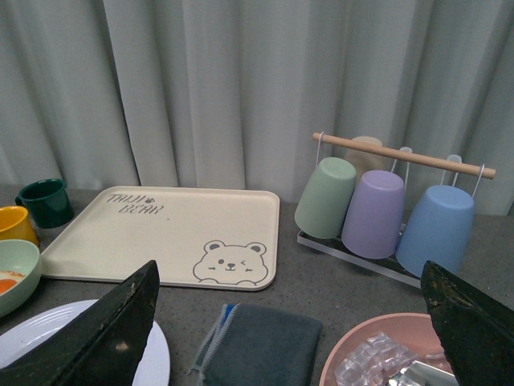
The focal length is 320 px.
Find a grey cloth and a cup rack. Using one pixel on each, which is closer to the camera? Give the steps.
Grey cloth: pixel (255, 345), depth ≈ 36.7 cm
Cup rack: pixel (388, 267), depth ≈ 48.0 cm
Compare the depths: 36.7 < 48.0
Closer: grey cloth
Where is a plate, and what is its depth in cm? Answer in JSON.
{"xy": [29, 334], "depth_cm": 38.7}
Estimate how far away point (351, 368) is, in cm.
28.6
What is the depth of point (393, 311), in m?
0.430
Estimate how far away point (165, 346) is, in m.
0.362
